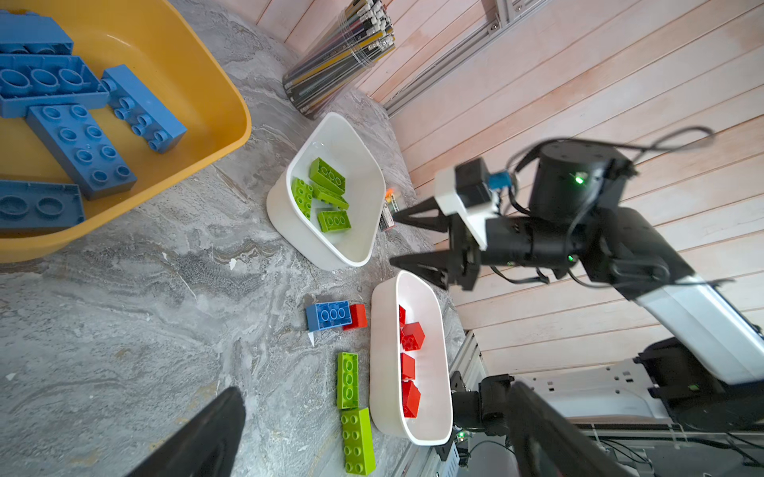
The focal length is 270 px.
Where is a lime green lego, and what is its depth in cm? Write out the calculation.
Position in the image: (324, 176)
Opposite edges: (311, 165), (344, 192)
Apparent size = sqrt((344 - 311)**2 + (192 - 165)**2) = 43 px
Actual size ~ 6.8 cm
Distance = focal length * actual size / apparent size = 270 * 6.8 / 43 = 42.7 cm
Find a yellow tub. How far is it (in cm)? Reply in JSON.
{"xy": [139, 33], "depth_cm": 26.8}
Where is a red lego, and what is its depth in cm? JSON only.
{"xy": [412, 394], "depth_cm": 43.2}
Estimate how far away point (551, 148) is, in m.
0.266
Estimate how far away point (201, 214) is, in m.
0.287
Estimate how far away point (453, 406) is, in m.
0.556
